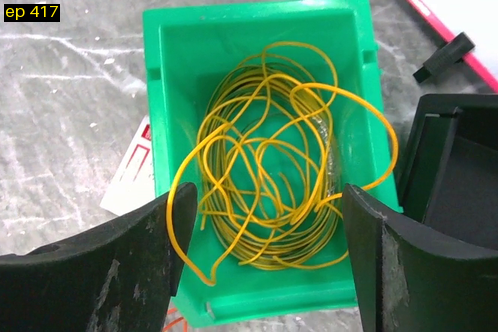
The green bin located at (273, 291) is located 7.8 centimetres from the end effector's fingertips.
